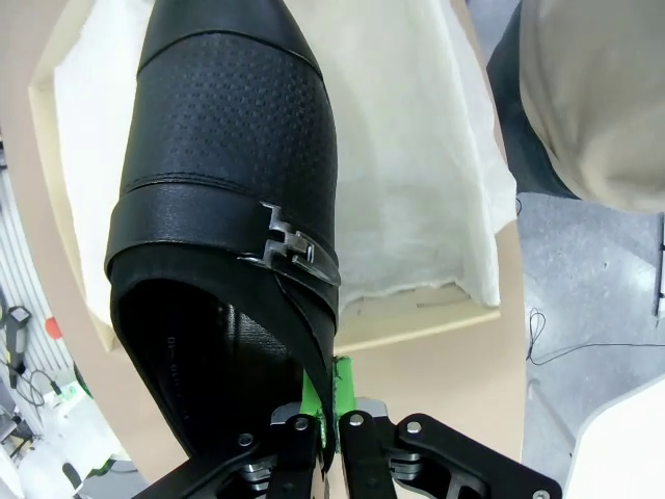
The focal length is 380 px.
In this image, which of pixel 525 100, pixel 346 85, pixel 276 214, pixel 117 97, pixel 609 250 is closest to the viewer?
pixel 276 214

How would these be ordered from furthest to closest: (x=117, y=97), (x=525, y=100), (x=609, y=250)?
1. (x=609, y=250)
2. (x=525, y=100)
3. (x=117, y=97)

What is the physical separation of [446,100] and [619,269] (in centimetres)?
148.0

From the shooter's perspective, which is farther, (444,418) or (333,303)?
(444,418)

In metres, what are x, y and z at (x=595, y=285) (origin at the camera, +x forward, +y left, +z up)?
(1.248, -1.047, -0.112)

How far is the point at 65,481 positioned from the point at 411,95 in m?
0.781

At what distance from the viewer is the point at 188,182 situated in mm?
105

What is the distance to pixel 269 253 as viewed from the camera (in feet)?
0.356

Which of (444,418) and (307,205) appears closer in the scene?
(307,205)

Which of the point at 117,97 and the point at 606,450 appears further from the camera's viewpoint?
the point at 606,450

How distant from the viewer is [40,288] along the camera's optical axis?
1.925 feet

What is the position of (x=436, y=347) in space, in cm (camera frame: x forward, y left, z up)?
(39.9, -11.6, -9.9)

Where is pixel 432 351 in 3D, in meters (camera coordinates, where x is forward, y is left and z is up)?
(0.401, -0.112, -0.104)

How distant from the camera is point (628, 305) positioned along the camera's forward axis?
4.121ft

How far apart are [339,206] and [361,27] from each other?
0.583ft

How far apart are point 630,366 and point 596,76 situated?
1677 millimetres

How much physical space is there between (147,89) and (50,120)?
0.352 metres

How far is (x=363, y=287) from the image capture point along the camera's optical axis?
358 millimetres

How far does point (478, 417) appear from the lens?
0.422 metres

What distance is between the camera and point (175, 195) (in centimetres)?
10.3

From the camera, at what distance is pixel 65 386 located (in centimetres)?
61.3

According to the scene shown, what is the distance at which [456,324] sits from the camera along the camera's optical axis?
0.851 ft

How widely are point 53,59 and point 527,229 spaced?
136.1 centimetres
